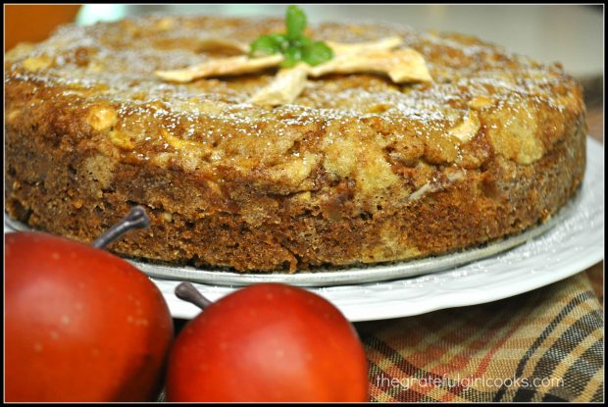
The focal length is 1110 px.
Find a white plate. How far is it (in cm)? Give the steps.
Location: (471, 279)
Endpoints: (5, 230), (603, 235)
Span in pixels = sqrt((603 - 5)^2 + (235 - 230)^2) = 598 px
True span: about 25.3 cm
Distance from the camera = focal length * true span / span in pixels = 1110 * 25.3 / 598 = 47.0 cm
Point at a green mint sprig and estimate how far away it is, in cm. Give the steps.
Location: (292, 42)
Endpoints: (256, 38), (330, 48)
Span in pixels = sqrt((330 - 256)^2 + (48 - 38)^2) = 75 px
True span: about 3.8 cm
Distance from the camera = focal length * true span / span in pixels = 1110 * 3.8 / 75 = 56.2 cm
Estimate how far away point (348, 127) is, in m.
0.465
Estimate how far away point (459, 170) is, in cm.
47.2
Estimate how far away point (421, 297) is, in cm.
45.1
